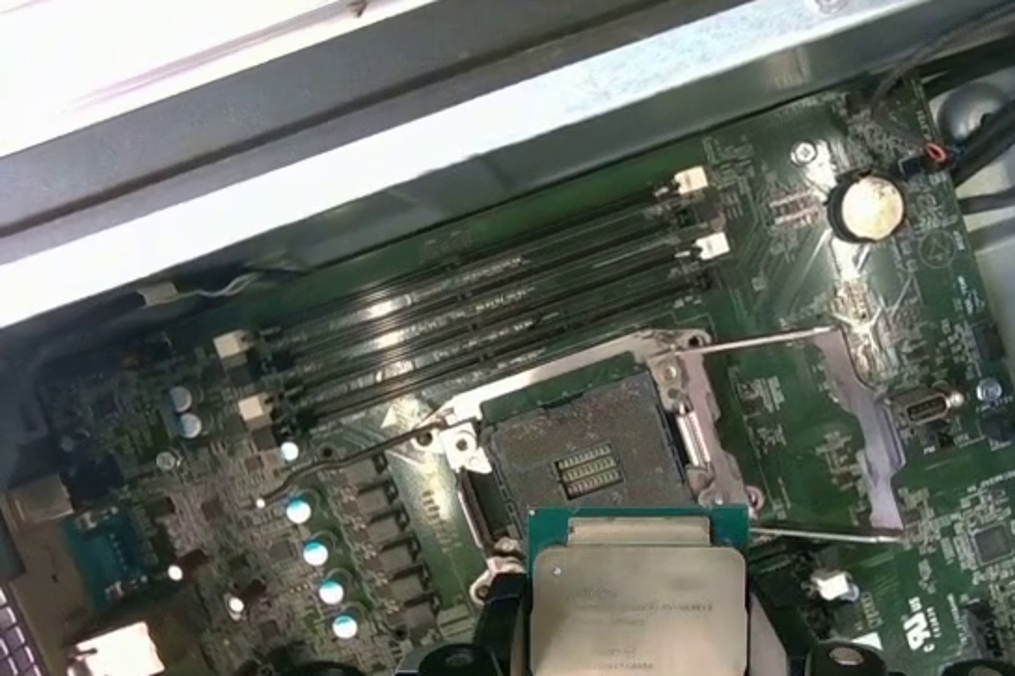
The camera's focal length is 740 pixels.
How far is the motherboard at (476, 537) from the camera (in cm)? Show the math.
Actual size ≈ 28.6 cm
Edges: (187, 621), (1008, 383)
Apparent size = √((1008 - 187)² + (621 - 383)²) = 855 px
Distance = focal length × actual size / apparent size = 740 × 28.6 / 855 = 24.8 cm
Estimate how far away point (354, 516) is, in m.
0.245
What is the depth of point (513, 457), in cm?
24.2
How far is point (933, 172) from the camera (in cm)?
22.6
